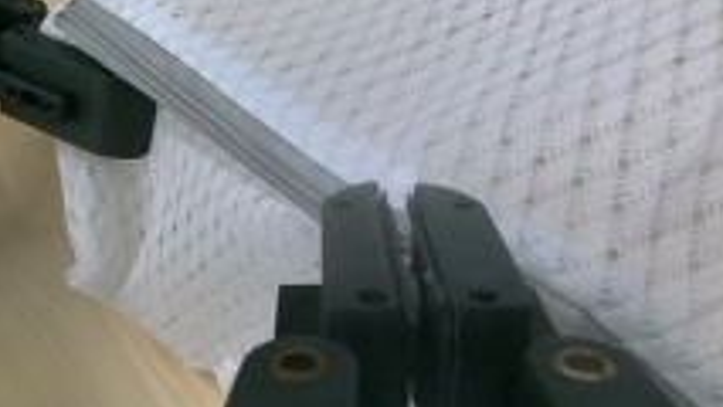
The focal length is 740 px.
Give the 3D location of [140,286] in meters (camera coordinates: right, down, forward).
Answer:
(-0.054, 0.020, 0.178)

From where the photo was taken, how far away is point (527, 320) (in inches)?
2.97

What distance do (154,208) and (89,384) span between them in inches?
3.44

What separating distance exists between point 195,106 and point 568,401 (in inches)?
4.21

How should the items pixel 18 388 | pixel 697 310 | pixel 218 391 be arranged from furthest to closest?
pixel 18 388 > pixel 218 391 > pixel 697 310

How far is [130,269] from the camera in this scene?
17.7 cm

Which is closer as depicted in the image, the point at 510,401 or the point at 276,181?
the point at 510,401

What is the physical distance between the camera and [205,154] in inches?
6.47

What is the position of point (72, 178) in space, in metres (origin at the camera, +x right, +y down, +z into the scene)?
(-0.071, -0.006, 0.177)

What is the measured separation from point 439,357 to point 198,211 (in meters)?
0.101

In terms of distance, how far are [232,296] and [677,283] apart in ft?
0.310

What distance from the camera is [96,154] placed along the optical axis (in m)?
0.172

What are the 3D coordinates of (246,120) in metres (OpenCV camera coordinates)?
(-0.023, -0.016, 0.146)

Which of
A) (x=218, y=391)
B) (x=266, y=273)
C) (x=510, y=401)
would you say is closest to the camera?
(x=510, y=401)

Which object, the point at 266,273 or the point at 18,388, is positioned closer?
the point at 266,273

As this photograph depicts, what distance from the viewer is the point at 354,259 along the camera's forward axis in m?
0.085

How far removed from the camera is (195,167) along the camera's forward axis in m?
0.167

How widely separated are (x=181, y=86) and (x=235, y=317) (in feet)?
0.184

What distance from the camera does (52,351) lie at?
24.5 cm

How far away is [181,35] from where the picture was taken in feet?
0.522

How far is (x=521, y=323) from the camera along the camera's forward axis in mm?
75

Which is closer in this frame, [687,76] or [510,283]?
[510,283]
